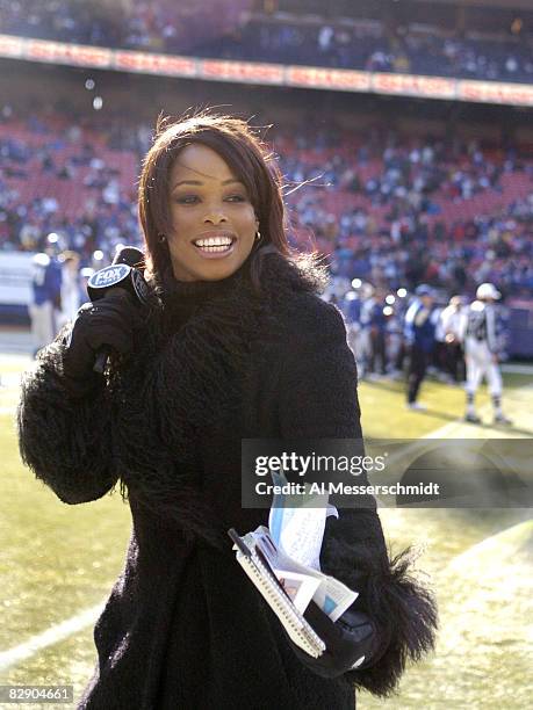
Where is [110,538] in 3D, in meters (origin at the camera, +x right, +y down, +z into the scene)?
(-0.85, 1.00, 5.18)

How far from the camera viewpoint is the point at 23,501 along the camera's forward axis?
5.85 m

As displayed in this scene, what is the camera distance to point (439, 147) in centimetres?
2798

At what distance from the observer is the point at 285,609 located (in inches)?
49.0

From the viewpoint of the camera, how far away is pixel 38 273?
1312 centimetres

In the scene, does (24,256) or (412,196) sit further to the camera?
(412,196)

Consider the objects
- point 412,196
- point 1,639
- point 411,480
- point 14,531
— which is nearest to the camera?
point 411,480

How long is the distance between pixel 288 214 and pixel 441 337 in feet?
43.5

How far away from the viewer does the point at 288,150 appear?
27.5 meters

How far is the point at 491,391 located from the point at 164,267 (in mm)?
9236

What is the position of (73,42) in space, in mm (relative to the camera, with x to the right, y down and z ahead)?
(-5411, -8785, 26750)

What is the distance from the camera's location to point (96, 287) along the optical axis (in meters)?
1.69

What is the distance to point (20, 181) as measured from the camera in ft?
80.6

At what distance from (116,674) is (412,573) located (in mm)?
554

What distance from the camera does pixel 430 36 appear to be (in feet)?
94.3

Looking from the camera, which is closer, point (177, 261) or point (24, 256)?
point (177, 261)

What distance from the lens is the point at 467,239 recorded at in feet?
79.2

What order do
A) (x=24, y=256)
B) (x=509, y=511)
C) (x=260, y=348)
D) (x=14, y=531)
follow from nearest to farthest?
(x=260, y=348)
(x=14, y=531)
(x=509, y=511)
(x=24, y=256)

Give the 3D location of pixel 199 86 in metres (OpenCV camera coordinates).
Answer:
(-1.97, -7.87, 27.89)

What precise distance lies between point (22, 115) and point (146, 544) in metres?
27.6

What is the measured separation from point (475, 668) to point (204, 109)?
256 centimetres

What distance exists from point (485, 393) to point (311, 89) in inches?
664

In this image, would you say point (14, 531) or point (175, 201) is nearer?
point (175, 201)
